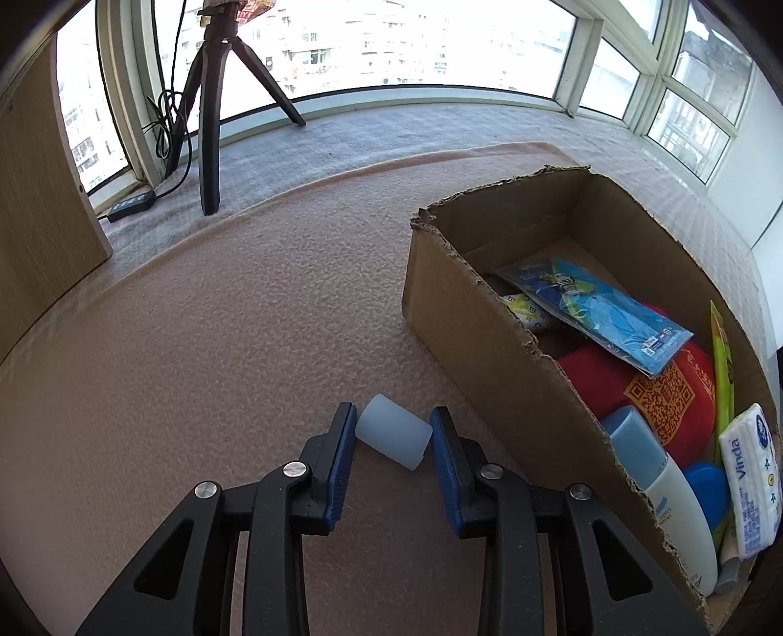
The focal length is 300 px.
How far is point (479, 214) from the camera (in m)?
0.128
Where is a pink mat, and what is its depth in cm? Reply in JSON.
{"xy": [220, 342], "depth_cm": 14.2}
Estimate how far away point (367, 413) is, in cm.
12.1
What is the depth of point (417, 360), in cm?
14.5
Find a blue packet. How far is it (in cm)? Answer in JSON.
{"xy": [596, 304], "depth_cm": 12.4}
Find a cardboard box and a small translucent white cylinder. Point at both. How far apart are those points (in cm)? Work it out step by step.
Cardboard box: at (469, 333), depth ~ 10.4 cm
Small translucent white cylinder: at (394, 438), depth ~ 11.6 cm
Difference in the image plane ~ 5.0 cm
Depth difference = 11.6 - 10.4 = 1.2 cm
Straight-line distance = sqrt(difference in the image plane**2 + depth difference**2) = sqrt(5.0**2 + 1.2**2) = 5.1 cm
